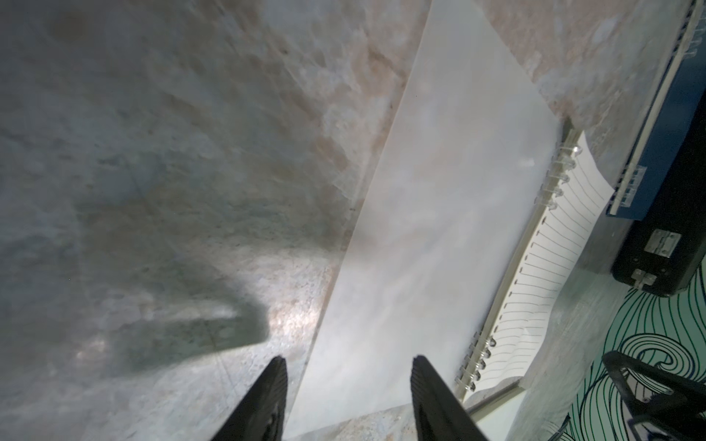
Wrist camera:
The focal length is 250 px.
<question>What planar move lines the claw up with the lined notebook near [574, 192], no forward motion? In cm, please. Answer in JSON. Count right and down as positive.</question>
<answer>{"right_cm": 20.0, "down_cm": -1.3}</answer>
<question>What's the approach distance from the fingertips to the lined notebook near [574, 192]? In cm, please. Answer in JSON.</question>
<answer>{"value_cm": 14.4}</answer>
